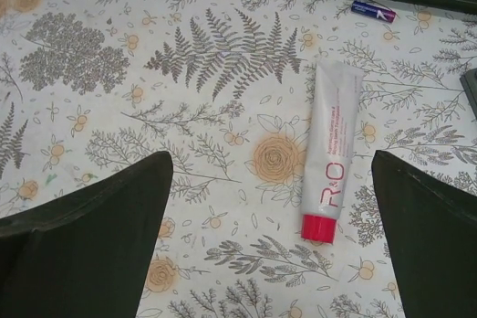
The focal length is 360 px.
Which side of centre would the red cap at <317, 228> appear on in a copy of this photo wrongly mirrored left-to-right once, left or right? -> left
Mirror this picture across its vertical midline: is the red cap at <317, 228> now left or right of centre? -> left
